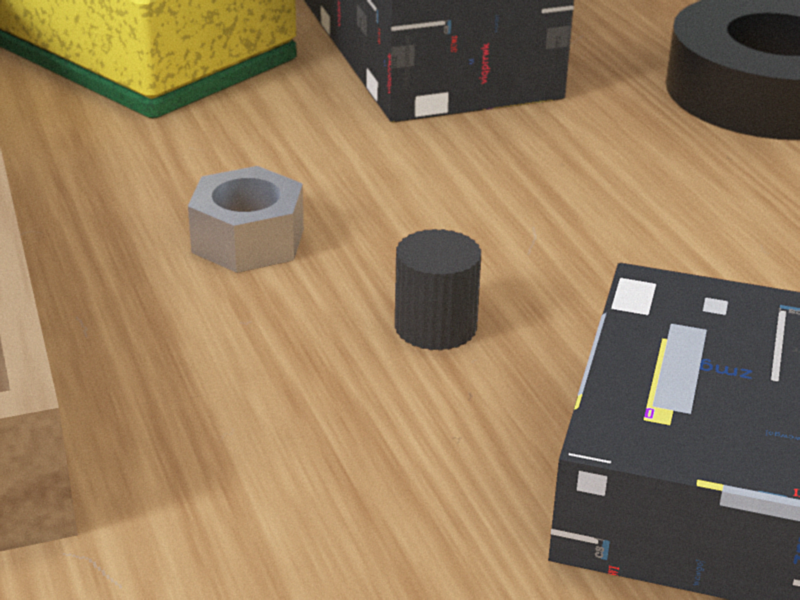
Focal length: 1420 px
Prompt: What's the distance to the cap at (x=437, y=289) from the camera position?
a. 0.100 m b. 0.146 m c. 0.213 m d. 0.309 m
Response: d.

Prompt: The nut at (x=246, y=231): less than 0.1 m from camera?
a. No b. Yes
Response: a.

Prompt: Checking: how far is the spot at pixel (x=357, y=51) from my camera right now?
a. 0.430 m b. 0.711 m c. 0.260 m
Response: a.

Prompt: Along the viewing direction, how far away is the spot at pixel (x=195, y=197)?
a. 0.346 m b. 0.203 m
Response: a.

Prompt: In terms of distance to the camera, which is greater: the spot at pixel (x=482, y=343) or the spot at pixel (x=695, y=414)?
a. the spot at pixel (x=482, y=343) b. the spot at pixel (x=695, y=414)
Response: a.

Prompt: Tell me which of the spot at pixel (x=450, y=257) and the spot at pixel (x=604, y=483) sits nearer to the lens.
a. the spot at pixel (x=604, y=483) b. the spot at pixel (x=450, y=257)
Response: a.

